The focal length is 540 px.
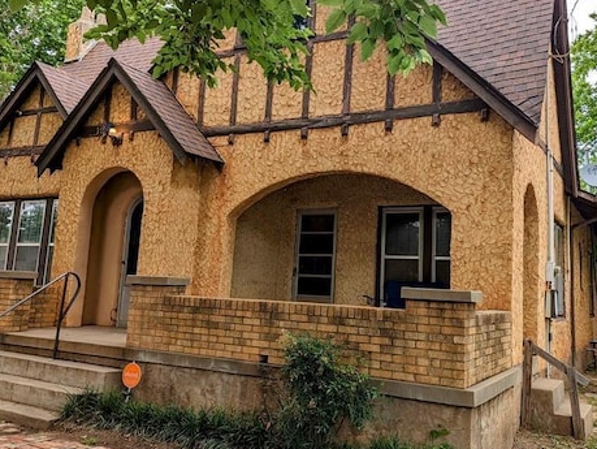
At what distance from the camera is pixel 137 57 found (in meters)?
12.1

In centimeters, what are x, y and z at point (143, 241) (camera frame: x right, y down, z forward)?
(-237, 25, 854)

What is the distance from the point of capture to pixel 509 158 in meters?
6.34

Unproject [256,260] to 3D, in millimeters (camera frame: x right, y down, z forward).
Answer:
(-718, 632, 9618)

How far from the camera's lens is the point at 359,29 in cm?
380

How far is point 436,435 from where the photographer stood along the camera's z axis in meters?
4.97

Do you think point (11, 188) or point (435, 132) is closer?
point (435, 132)

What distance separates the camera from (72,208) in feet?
31.4

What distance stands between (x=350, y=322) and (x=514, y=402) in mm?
2480

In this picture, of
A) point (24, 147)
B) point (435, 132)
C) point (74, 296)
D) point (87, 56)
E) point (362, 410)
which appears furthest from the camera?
point (87, 56)

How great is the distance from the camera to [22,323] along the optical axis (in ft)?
28.8

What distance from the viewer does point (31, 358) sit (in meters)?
7.68

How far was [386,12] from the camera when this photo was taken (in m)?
3.65

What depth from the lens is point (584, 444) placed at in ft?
20.3

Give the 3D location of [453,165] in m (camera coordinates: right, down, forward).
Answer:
(1.99, -0.75, 6.80)

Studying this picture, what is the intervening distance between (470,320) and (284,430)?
2.07 metres

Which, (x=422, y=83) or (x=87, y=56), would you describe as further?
(x=87, y=56)

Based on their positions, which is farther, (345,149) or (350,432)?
(345,149)

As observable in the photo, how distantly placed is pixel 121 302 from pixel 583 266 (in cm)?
1031

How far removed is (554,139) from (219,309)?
6644 mm

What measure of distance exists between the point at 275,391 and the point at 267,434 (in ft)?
1.42

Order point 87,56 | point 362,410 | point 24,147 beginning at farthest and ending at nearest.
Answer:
point 87,56, point 24,147, point 362,410

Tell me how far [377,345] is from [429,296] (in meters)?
0.73
